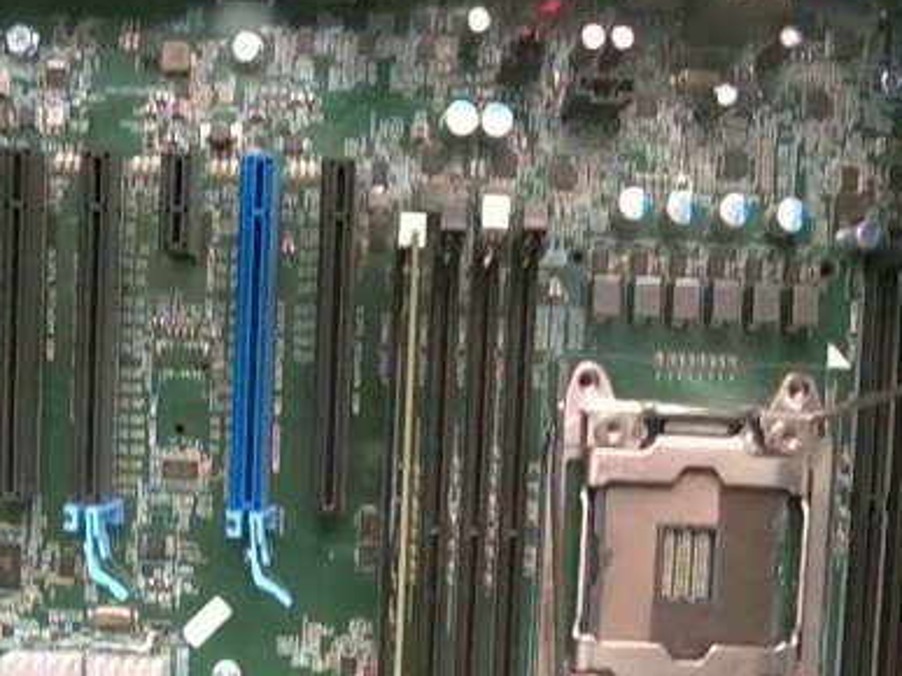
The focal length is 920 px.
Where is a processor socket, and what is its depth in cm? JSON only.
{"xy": [691, 546], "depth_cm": 24.3}
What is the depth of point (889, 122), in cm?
24.1
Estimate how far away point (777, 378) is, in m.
0.244
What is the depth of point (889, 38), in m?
0.240
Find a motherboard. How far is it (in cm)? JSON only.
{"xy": [427, 336], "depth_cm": 24.0}
